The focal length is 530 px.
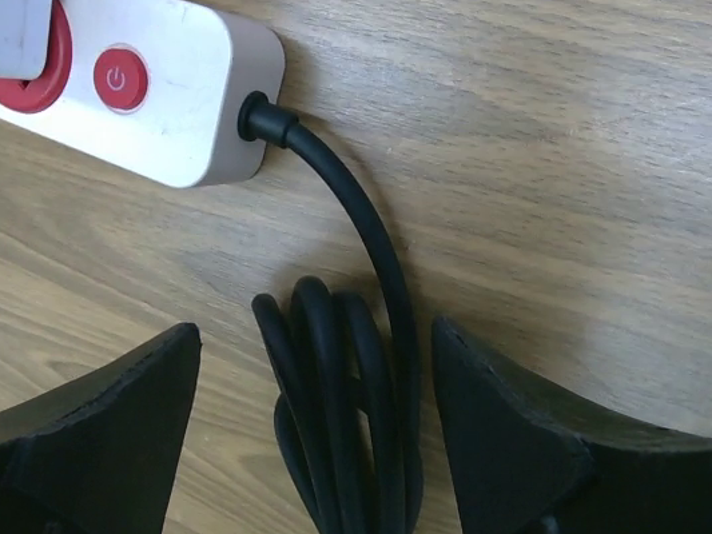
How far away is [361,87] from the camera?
144mm

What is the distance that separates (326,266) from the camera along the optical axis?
0.527 feet

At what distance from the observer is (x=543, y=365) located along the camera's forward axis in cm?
14.8

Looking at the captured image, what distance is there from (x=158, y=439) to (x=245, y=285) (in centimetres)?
6.6

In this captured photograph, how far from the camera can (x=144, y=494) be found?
105 mm

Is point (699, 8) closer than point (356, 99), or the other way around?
point (699, 8)

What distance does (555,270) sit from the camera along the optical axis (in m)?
0.141

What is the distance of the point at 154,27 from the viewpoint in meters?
0.126

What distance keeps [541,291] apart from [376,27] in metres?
0.083

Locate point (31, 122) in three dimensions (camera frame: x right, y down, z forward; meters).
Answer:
(-0.093, -0.041, 0.145)

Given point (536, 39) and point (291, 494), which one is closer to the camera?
point (536, 39)

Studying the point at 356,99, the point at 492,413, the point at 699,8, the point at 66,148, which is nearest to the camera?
the point at 492,413

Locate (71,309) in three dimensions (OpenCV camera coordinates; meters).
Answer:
(-0.110, 0.016, 0.198)

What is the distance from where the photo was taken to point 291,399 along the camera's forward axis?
0.492ft

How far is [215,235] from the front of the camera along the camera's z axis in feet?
0.557

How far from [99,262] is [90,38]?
0.084m

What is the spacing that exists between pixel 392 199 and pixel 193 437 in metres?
0.118

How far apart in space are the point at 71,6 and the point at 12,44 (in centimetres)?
1.9

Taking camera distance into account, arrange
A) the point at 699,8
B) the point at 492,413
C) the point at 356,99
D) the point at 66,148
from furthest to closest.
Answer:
1. the point at 66,148
2. the point at 356,99
3. the point at 699,8
4. the point at 492,413

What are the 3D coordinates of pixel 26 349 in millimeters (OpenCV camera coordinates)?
(-137, 34, 211)

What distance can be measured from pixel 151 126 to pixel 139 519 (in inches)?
3.64

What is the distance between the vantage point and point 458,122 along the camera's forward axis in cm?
13.9
